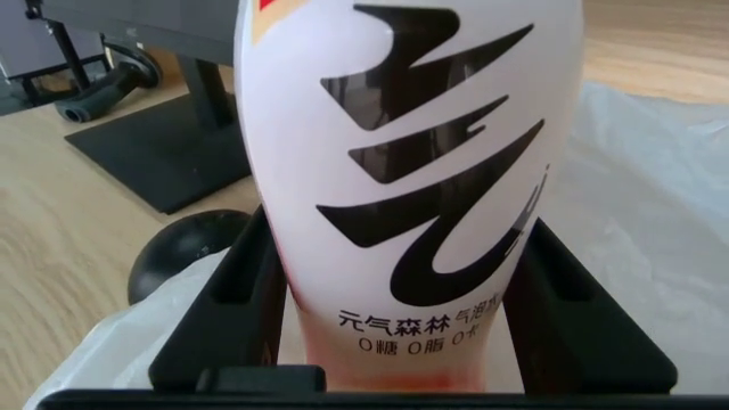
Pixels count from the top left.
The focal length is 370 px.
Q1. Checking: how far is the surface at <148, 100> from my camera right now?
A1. 0.516m

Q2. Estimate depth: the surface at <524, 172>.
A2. 0.068m

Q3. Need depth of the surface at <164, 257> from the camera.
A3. 0.227m

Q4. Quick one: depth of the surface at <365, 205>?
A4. 0.067m

